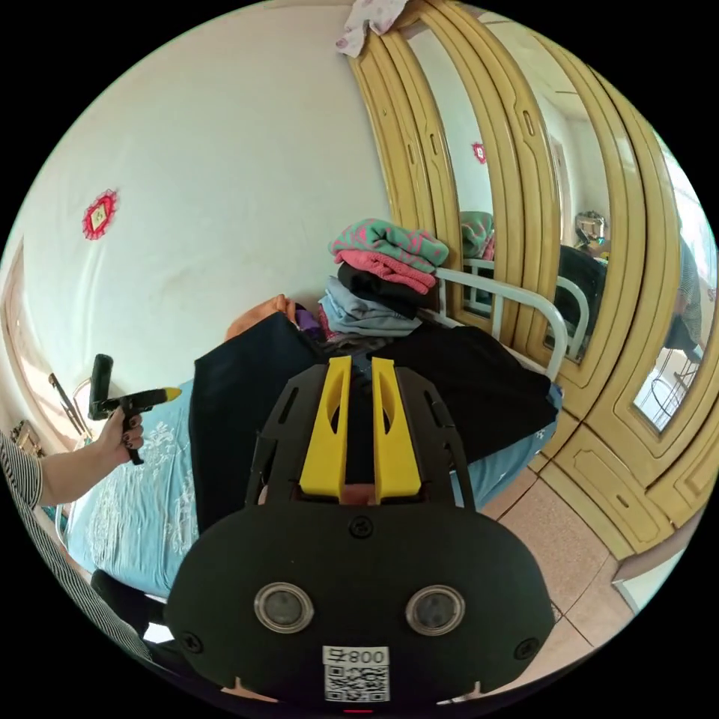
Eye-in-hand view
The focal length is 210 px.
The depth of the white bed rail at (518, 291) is 505 mm.
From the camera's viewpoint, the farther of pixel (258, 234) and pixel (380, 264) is pixel (258, 234).
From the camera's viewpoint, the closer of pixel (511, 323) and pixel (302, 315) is pixel (511, 323).
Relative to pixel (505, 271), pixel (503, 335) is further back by 110 mm.
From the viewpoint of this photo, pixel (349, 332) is 739 mm away.
